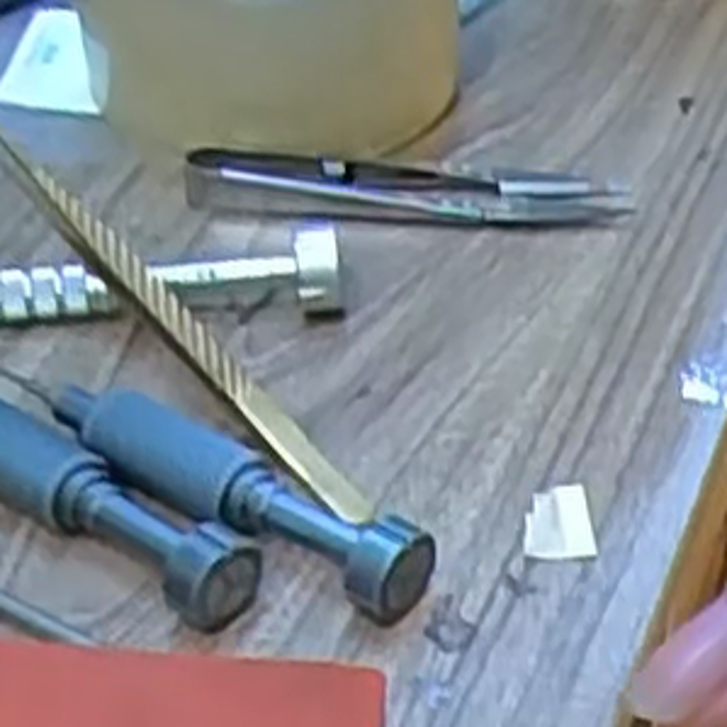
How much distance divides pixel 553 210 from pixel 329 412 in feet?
0.294

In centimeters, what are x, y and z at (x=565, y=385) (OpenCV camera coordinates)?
(4.3, 0.4, 36.3)

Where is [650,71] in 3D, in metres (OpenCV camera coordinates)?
(0.078, -0.079, 0.467)

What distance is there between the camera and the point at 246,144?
437 mm

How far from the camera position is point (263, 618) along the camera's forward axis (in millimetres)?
314

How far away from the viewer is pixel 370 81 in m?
0.434

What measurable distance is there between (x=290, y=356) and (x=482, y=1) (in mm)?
164

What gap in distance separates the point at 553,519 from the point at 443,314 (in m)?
0.068

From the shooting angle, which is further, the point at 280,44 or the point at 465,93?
the point at 465,93

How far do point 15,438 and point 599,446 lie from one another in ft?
0.377

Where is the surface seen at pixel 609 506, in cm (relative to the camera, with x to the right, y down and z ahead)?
(4.8, 2.8, 33.2)

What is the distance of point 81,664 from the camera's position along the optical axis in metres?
0.254

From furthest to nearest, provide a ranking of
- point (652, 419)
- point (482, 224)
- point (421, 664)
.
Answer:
point (482, 224) → point (652, 419) → point (421, 664)

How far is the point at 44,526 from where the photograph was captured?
0.330 meters

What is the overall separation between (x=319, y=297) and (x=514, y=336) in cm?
4.3

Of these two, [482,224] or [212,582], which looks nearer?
[212,582]

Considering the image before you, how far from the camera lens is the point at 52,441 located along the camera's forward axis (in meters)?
0.333

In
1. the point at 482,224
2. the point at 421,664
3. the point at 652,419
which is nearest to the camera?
the point at 421,664

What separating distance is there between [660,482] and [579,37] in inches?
7.62

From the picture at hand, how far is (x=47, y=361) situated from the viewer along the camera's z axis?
37.3 cm

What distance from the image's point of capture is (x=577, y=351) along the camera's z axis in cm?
37.2

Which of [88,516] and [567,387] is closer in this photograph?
[88,516]

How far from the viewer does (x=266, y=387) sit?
0.365m
